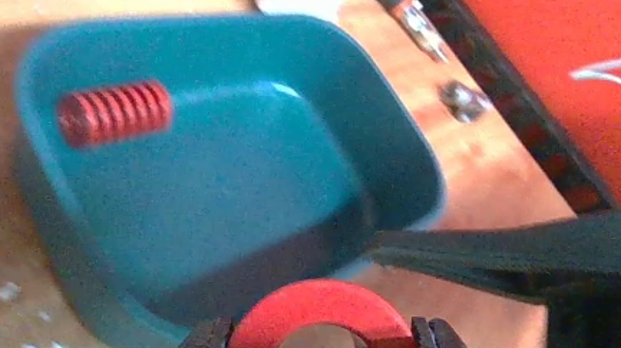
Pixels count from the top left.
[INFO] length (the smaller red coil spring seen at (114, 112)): 5.9 centimetres
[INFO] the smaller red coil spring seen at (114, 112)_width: 2.9 centimetres
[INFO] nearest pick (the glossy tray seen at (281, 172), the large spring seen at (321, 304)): The large spring
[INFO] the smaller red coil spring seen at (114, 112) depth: 28.6 centimetres
